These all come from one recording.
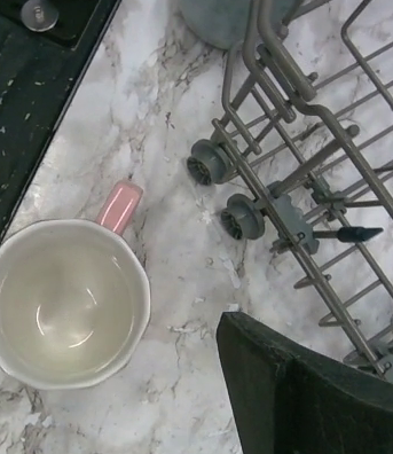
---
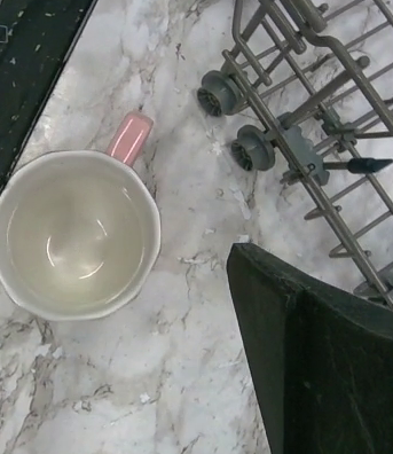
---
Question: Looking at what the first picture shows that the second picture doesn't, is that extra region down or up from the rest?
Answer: Up.

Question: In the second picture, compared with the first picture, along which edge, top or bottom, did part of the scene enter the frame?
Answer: Bottom.

